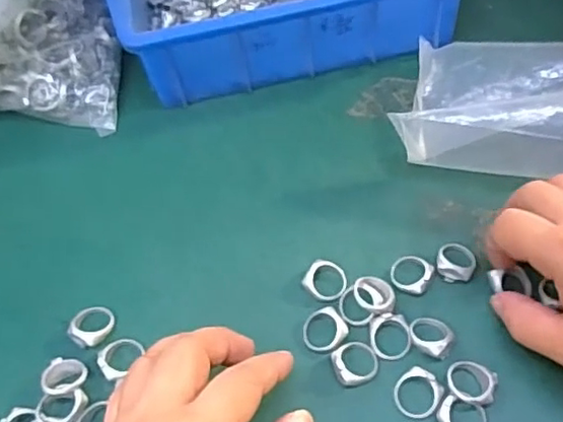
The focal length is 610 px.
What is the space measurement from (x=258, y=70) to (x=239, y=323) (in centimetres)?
17.9

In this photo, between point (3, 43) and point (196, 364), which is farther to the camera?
point (3, 43)

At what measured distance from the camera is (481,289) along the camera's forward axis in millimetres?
339

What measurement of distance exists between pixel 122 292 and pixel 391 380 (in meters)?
0.162

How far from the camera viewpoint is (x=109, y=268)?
14.82 inches

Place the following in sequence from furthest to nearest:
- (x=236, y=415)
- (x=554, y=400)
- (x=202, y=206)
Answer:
(x=202, y=206) → (x=554, y=400) → (x=236, y=415)

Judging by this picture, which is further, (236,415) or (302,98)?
(302,98)

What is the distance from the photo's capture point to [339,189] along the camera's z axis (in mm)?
390

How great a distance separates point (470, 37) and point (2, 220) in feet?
1.146

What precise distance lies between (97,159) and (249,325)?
6.60 inches

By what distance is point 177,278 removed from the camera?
0.365 m

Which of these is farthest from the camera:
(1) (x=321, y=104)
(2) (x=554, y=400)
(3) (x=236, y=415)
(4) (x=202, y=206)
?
(1) (x=321, y=104)

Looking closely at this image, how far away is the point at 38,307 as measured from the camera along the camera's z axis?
1.204 feet

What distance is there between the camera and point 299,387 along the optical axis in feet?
1.056

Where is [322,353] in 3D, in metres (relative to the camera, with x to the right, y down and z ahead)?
(0.022, 0.076, 0.331)

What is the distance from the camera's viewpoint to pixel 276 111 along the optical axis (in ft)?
1.417

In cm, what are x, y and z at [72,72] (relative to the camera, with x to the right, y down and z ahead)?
(-14.8, -9.9, 43.9)

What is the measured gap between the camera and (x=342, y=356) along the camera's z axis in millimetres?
325

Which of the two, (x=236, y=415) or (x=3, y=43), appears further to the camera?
(x=3, y=43)

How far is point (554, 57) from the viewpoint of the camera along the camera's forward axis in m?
0.393

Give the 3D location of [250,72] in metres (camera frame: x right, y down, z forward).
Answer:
(-0.021, -0.097, 0.425)

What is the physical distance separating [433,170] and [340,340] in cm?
13.0

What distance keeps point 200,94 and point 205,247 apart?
0.394ft
